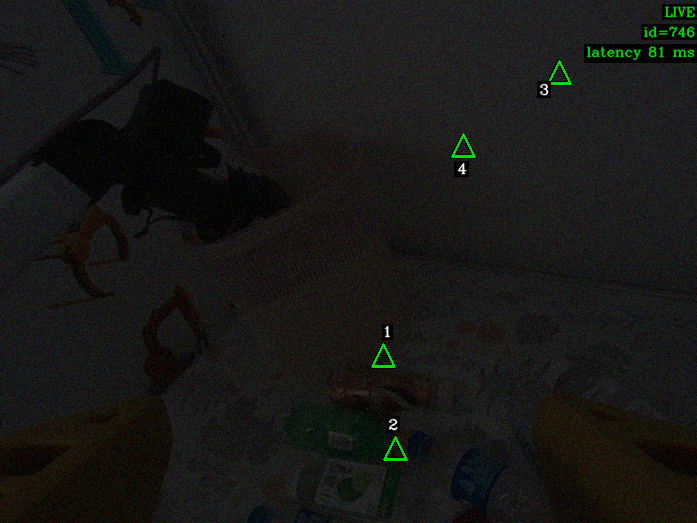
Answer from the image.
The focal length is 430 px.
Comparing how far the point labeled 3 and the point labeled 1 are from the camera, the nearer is the point labeled 3.
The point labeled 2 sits 50.2 cm from the camera.
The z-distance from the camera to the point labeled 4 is 64.8 cm.
